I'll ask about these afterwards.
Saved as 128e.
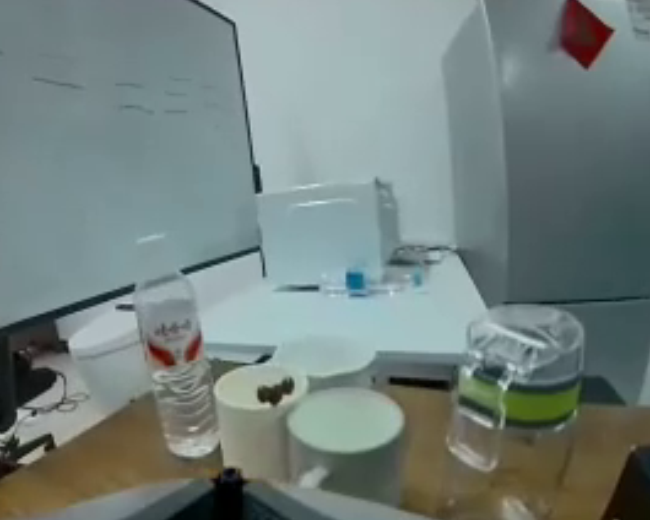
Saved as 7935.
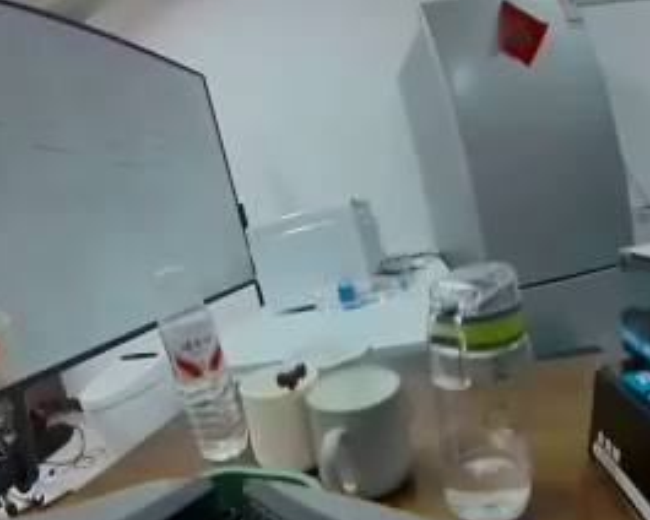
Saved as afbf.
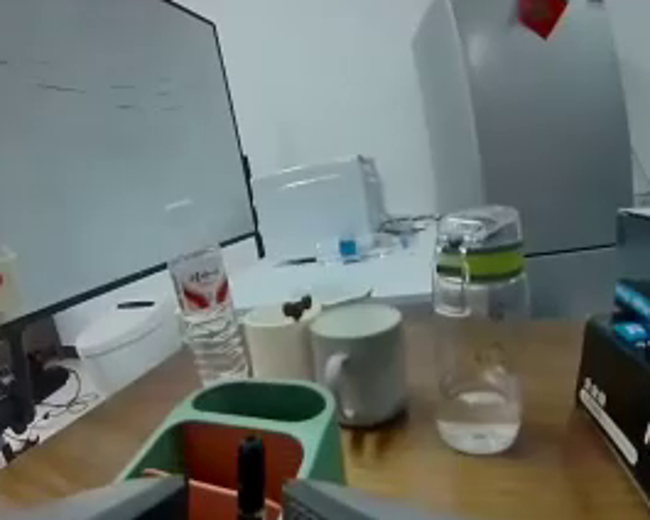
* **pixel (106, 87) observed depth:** 83.2 cm
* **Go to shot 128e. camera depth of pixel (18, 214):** 54.1 cm
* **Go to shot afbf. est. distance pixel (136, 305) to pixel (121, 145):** 158.7 cm
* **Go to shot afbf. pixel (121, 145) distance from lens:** 86.5 cm
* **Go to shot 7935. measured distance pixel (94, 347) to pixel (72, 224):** 29.5 cm
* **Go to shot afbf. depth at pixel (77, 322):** 255.6 cm
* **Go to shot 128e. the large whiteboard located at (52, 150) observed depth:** 62.1 cm
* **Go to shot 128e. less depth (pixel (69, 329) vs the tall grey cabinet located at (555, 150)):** the tall grey cabinet located at (555, 150)
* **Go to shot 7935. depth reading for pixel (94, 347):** 70.9 cm
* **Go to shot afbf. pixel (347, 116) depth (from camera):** 174.6 cm
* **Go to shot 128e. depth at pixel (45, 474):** 27.9 cm
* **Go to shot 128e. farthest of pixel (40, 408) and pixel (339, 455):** pixel (40, 408)
